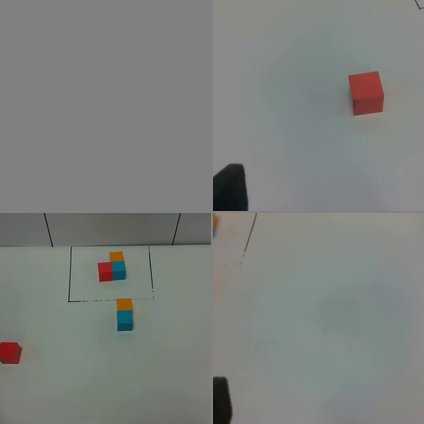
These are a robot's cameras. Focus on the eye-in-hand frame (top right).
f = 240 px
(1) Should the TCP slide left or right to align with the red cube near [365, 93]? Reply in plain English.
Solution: Right!
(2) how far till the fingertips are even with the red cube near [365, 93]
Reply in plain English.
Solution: Roughly 235mm.
